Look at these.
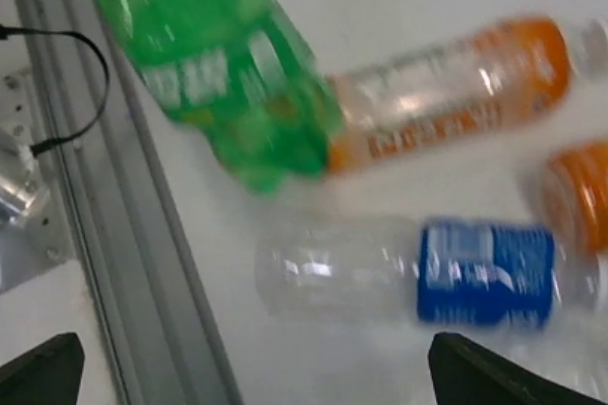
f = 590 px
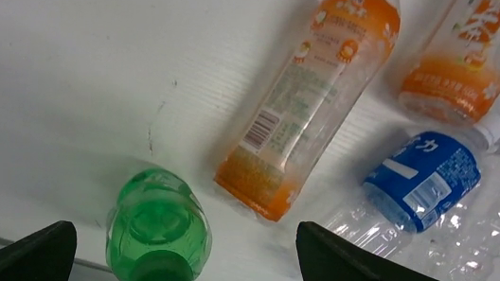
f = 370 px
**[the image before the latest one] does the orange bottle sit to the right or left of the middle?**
Right

